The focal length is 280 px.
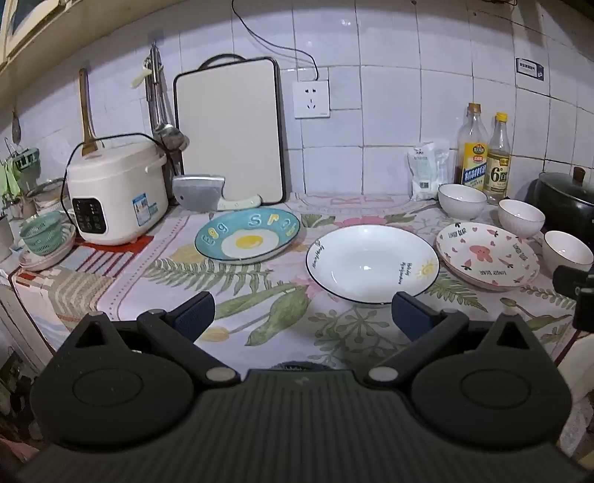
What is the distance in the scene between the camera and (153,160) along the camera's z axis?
23.03 inches

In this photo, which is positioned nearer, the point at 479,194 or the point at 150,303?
the point at 150,303

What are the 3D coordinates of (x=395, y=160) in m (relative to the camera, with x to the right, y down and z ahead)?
(0.243, -0.183, 0.665)

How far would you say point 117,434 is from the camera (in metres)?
0.04

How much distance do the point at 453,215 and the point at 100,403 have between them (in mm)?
636

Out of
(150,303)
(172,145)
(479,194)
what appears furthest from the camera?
(172,145)

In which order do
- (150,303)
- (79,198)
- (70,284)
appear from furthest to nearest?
(79,198) > (70,284) > (150,303)

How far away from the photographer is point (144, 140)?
0.67 m

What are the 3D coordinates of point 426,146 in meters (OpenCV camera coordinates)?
(0.310, -0.210, 0.615)

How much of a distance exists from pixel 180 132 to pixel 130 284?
0.40 m

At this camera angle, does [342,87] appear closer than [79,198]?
No

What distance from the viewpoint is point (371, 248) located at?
464 millimetres

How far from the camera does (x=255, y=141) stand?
2.081ft

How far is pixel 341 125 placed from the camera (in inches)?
25.12

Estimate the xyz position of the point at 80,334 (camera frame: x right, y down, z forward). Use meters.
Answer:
(-0.074, 0.035, 0.067)

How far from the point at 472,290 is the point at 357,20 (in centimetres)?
61.4

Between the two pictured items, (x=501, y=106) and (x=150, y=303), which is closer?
(x=150, y=303)

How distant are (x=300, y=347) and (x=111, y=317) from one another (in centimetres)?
30.9

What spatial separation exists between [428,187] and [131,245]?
0.72 metres

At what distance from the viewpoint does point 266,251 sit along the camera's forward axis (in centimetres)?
49.1

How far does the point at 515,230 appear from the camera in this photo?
439 mm

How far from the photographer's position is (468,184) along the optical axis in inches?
23.76

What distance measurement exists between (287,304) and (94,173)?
47.1cm
